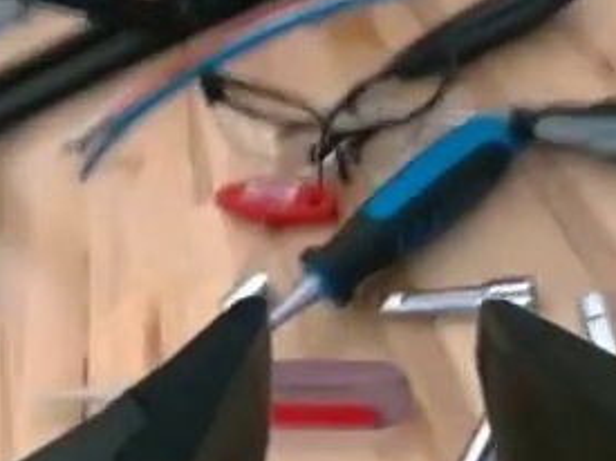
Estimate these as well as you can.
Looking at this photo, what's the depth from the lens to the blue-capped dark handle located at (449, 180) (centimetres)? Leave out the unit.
34.0
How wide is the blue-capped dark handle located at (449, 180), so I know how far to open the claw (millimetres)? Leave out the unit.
35
